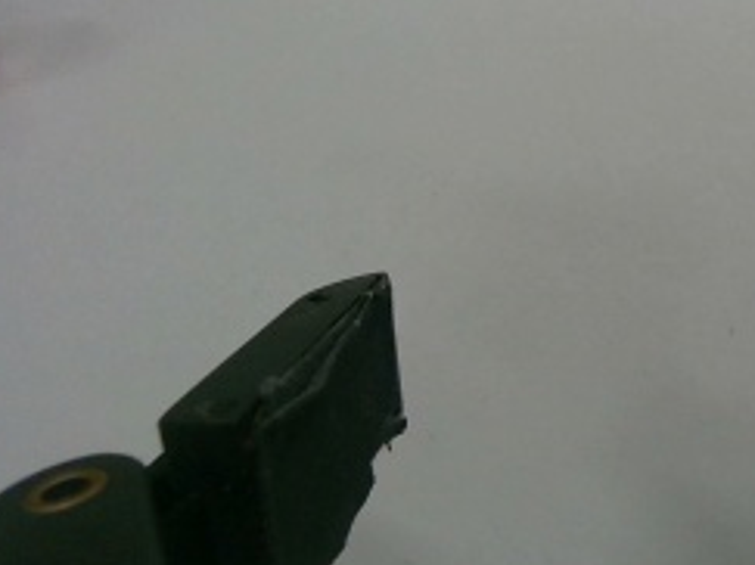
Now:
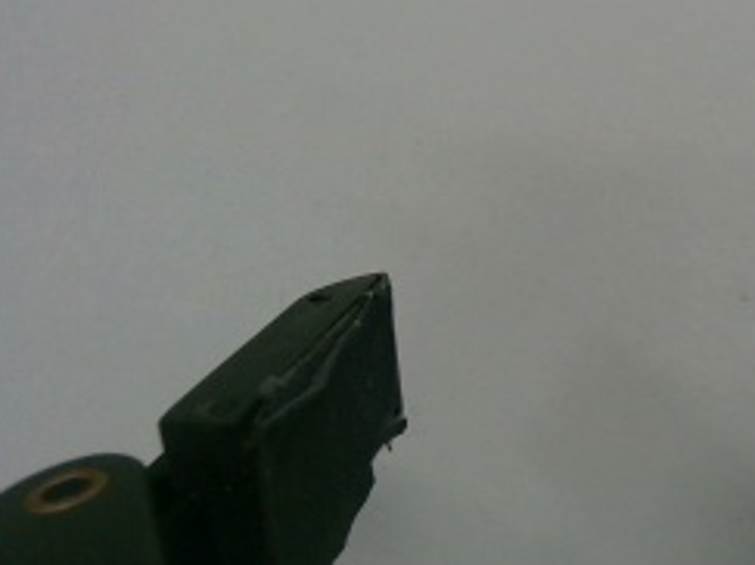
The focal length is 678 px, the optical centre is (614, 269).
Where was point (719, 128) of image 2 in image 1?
[709, 173]
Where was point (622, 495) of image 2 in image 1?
[622, 513]
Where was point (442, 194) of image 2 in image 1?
[456, 240]
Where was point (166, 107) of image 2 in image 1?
[206, 166]
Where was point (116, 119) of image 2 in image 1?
[162, 178]
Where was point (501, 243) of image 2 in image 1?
[510, 284]
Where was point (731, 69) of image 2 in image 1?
[720, 118]
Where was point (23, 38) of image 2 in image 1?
[79, 107]
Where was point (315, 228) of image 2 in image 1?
[341, 274]
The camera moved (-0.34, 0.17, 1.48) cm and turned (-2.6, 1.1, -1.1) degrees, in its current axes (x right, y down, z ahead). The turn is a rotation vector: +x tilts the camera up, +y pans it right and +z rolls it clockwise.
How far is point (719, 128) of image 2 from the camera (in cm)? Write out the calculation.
Same point in image 1: (709, 173)
Lens distortion: small
Corrected for the turn = (709, 173) rotated by (2.6, -1.1, 1.1) degrees = (699, 143)
Shift in x = 699 - 719 = -20 px
Pixels from centre = 699 - 614 = 85 px
Depth = (focal length × move right - pixels from centre × move ahead) / shift = (678 × (-0.34) - 85 × 1.48) / (-20) = (-230.52 - 125.8) / (-20) = -356.32 / (-20) = 17.8 cm
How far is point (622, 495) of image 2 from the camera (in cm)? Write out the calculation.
Same point in image 1: (622, 513)
Lens distortion: small
Corrected for the turn = (622, 513) rotated by (2.6, -1.1, 1.1) degrees = (605, 479)
Shift in x = 605 - 622 = -17 px
Pixels from centre = 605 - 614 = -9 px
Depth = (focal length × move right - pixels from centre × move ahead) / shift = (678 × (-0.34) - (-9) × 1.48) / (-17) = (-230.52 - (-13.32)) / (-17) = -217.2 / (-17) = 12.8 cm
